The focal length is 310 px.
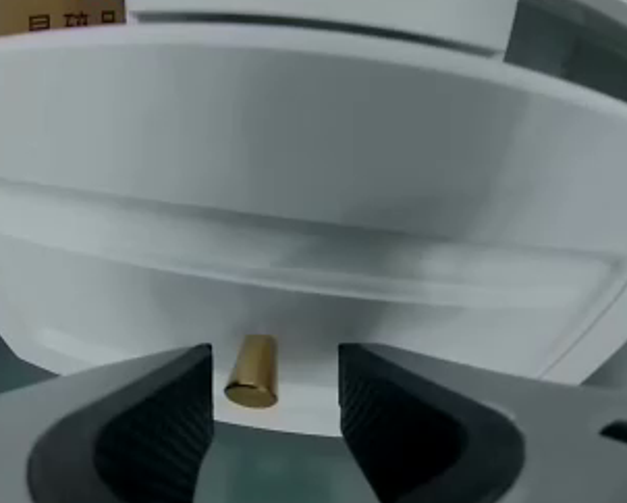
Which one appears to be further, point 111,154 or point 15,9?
point 15,9

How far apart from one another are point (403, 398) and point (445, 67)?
0.260ft

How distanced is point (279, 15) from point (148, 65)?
0.240 m

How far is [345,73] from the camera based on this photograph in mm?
66

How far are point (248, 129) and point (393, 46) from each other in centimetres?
4.1

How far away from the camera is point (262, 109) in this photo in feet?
0.231

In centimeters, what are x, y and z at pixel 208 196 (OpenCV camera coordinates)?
(-3.0, -1.5, 8.5)

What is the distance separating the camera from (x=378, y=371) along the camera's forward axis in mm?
82

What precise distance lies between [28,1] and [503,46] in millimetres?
480

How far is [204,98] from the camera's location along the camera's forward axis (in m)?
0.068

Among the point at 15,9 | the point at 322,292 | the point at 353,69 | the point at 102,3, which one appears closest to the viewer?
the point at 353,69

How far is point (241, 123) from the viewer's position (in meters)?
0.072

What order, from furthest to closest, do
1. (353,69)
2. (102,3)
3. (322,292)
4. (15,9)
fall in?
(102,3), (15,9), (322,292), (353,69)

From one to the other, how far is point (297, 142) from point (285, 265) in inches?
1.63

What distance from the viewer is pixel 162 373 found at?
0.076 meters

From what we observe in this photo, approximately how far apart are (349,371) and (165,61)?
3.91 inches

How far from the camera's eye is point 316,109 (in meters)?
0.071

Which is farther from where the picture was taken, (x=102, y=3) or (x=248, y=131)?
(x=102, y=3)

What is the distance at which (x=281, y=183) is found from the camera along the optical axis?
8.4cm

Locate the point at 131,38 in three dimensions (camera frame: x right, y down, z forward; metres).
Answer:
(-0.043, -0.051, 0.057)

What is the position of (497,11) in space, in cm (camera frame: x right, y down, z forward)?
(18.1, -21.4, 22.3)

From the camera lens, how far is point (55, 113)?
0.216 feet
